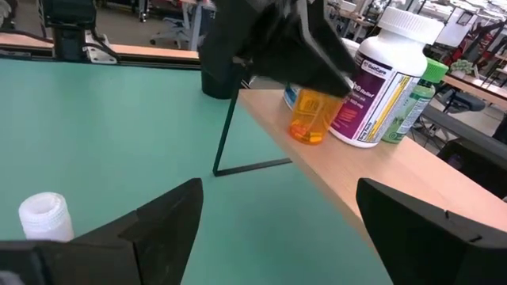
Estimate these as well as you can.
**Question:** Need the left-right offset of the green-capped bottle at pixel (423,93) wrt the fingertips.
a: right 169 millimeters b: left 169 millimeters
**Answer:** a

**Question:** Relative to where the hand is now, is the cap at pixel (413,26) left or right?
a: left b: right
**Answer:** b

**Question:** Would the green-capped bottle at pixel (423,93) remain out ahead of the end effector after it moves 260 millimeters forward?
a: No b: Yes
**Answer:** a

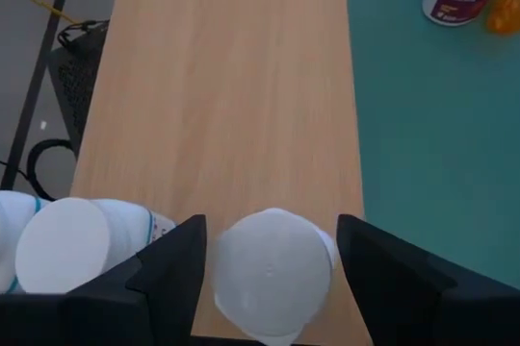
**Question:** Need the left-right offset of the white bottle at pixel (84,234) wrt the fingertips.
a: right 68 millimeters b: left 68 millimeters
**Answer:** b

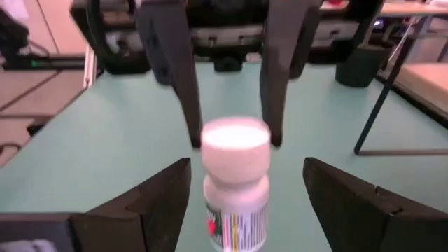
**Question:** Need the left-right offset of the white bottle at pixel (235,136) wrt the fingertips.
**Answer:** Left 6 millimeters

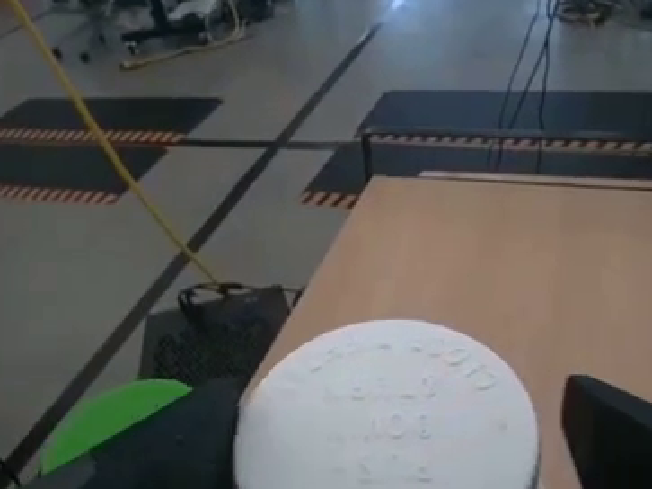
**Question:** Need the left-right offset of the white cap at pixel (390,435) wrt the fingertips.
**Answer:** Left 4 millimeters

